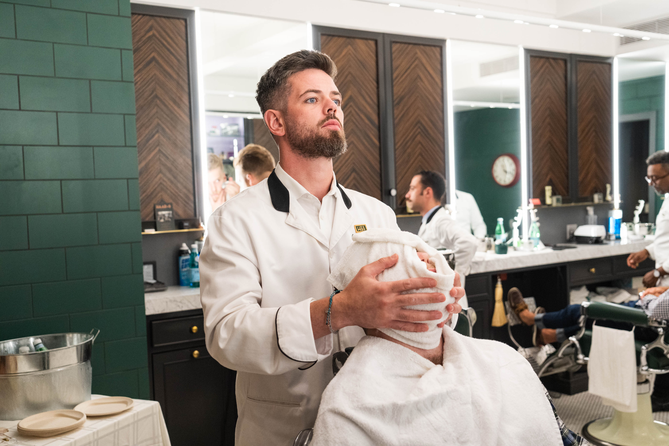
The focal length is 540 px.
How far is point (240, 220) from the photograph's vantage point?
1.38 meters

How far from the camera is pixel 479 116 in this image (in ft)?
14.8

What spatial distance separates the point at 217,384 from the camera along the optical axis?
9.67ft

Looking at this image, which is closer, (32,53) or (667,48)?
(32,53)

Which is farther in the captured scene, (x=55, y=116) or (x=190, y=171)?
(x=190, y=171)

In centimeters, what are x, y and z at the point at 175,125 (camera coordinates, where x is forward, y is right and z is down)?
(326, -95, -58)

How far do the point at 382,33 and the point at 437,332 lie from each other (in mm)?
3157

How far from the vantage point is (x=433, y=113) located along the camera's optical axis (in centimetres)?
421

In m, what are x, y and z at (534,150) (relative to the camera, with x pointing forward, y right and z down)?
(4.70, 1.73, -0.63)

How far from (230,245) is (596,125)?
4.69 metres

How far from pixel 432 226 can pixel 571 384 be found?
1.62 m

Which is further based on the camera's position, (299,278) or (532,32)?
(532,32)

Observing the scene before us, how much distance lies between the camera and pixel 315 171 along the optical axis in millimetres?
1506

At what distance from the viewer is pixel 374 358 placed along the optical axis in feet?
3.96

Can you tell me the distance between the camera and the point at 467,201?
4.50 metres

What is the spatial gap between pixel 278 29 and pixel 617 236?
372 cm

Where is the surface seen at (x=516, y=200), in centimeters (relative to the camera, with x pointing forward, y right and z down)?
(471, 158, -19)

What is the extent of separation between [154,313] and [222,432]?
0.78 m

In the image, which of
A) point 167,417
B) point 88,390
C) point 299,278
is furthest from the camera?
point 167,417

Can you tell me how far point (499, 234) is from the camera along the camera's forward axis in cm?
463

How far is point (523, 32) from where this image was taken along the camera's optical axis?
466 centimetres

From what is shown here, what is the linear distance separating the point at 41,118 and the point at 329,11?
6.94 ft

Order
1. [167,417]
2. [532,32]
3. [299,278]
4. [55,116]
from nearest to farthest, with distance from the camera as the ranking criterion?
[299,278]
[55,116]
[167,417]
[532,32]
